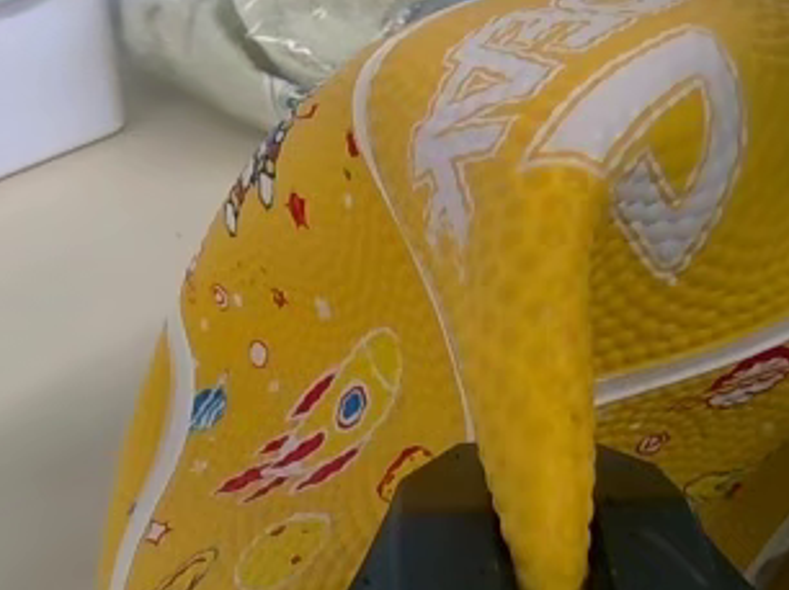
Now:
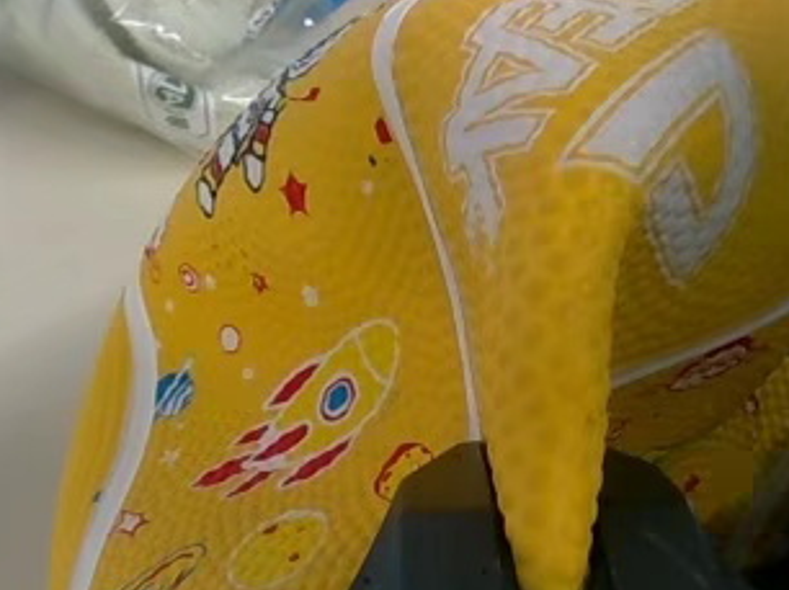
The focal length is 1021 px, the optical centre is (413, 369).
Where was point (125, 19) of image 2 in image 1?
[259, 35]
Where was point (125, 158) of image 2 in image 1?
hidden
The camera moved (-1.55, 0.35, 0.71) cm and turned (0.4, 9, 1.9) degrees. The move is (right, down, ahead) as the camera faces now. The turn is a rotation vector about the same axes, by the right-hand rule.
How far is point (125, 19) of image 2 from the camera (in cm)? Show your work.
Same point in image 1: (259, 35)
Lens distortion: small
Corrected for the turn = (259, 35) rotated by (-0.4, -9, -1.9) degrees = (79, 39)
Disparity in x = 79 - 125 = -46 px
Pixels from centre = 79 - 413 = -334 px
Depth = (focal length * move right - pixels from centre * move ahead) / disparity = (1021 * (-1.55) - (-334) * 0.71) / (-46) = (-1582.55 - (-237.14)) / (-46) = -1345.41 / (-46) = 29.2 cm
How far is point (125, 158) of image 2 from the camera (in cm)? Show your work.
Same point in image 1: hidden, so can't triangulate
Estimated depth: about 32.6 cm
